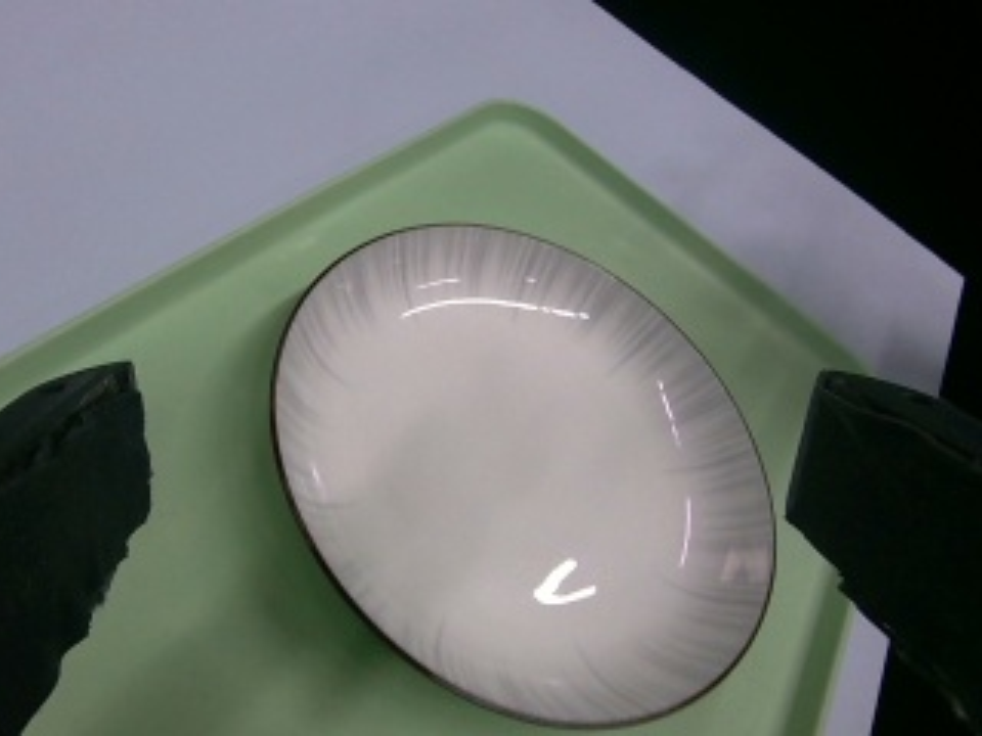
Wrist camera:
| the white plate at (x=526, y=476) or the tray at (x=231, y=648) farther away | white plate |
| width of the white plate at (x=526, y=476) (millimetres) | 174 |
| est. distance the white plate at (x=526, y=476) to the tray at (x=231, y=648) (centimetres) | 11 |
